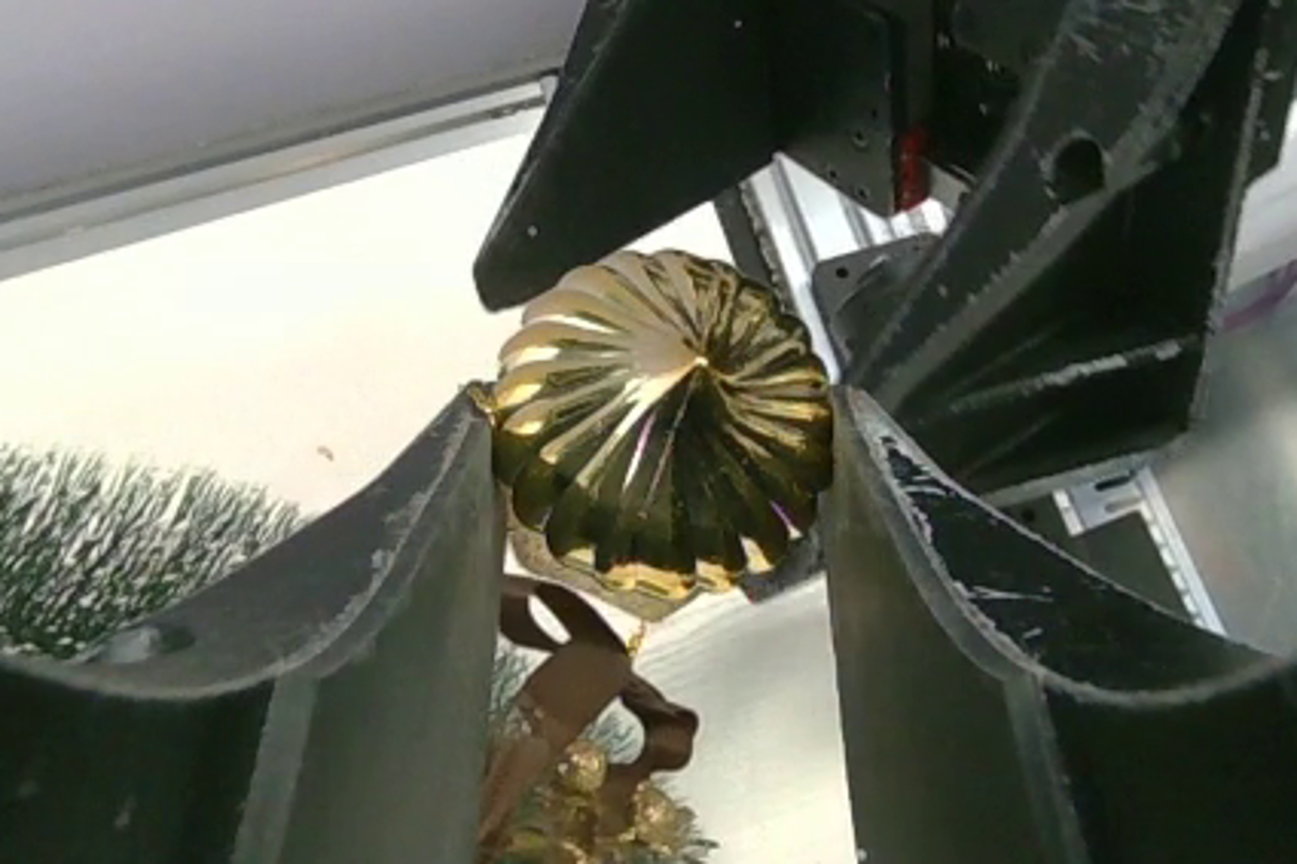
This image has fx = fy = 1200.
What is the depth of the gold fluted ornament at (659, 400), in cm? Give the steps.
Actual span ≈ 4.0 cm
Edges: (650, 258), (673, 606)
Span in pixels = √((673 − 650)² + (606 − 258)²) = 349 px
Depth = focal length × actual span / span in pixels = 1200 × 4.0 / 349 = 13.8 cm
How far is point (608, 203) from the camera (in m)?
0.256
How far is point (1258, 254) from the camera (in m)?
0.449
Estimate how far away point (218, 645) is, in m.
0.074
